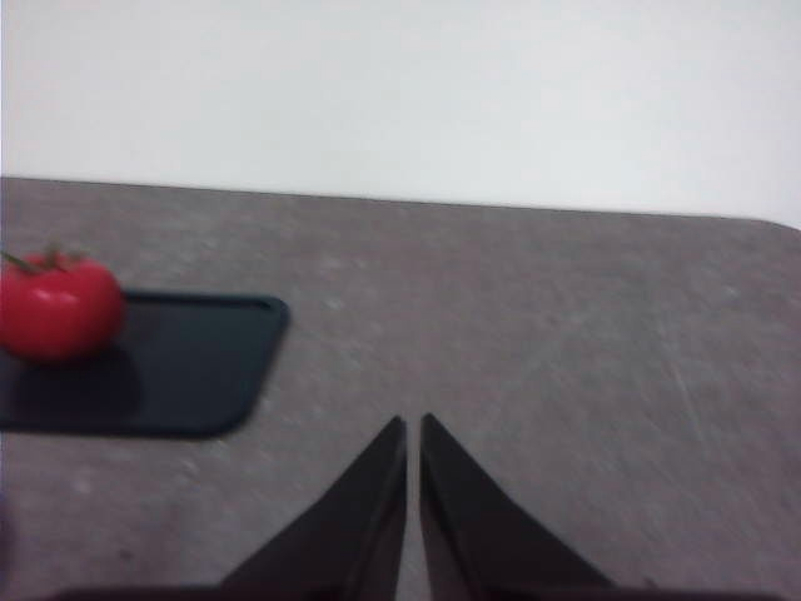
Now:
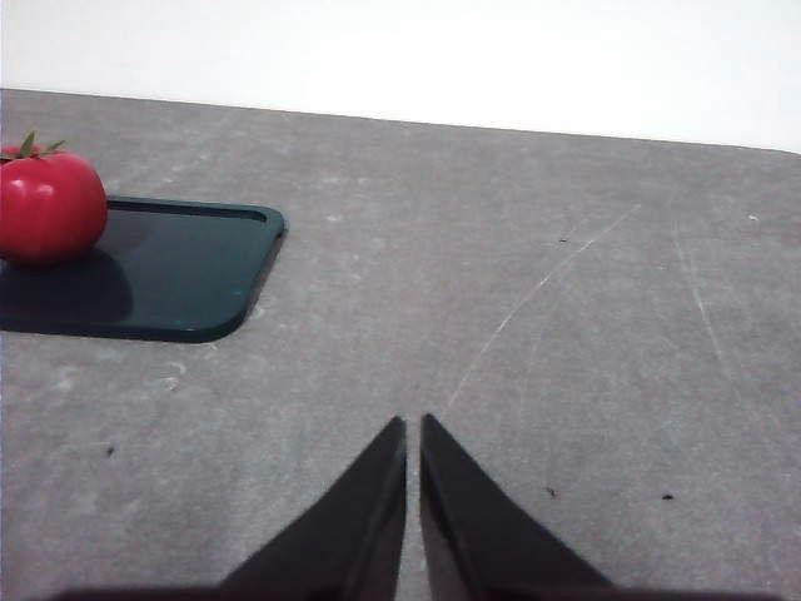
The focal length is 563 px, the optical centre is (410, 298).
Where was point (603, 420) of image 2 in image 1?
[591, 508]
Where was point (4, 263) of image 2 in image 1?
[25, 363]
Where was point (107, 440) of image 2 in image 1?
[124, 544]
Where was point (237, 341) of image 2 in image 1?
[244, 437]
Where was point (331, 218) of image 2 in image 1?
[332, 305]
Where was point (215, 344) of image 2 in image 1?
[224, 441]
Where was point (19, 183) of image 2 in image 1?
[45, 295]
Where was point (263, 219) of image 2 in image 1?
[269, 309]
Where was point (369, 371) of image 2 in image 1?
hidden
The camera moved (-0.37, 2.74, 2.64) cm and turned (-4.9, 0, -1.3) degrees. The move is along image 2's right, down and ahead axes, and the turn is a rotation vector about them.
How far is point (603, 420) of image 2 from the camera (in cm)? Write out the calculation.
Match in image 1: (591, 508)
Lens distortion: small
Corrected for the turn = (591, 508) rotated by (4.9, 0, 1.3) degrees = (582, 459)
Parallax in y = 459 - 420 = 39 px
Pixels from centre = 459 - 298 = 161 px
Depth = (focal length * move down - pixels from centre * move ahead) / parallax = (563 * 2.74 - 161 * 2.64) / 39 = (1542.62 - 425.04) / 39 = 1117.58 / 39 = 28.7 cm
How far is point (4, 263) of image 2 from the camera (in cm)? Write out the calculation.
Match in image 1: (25, 363)
Lens distortion: small
Corrected for the turn = (25, 363) rotated by (4.9, 0, 1.3) degrees = (26, 306)
Parallax in y = 306 - 263 = 43 px
Pixels from centre = 306 - 298 = 8 px
Depth = (focal length * move down - pixels from centre * move ahead) / parallax = (563 * 2.74 - 8 * 2.64) / 43 = (1542.62 - 21.12) / 43 = 1521.5 / 43 = 35.4 cm
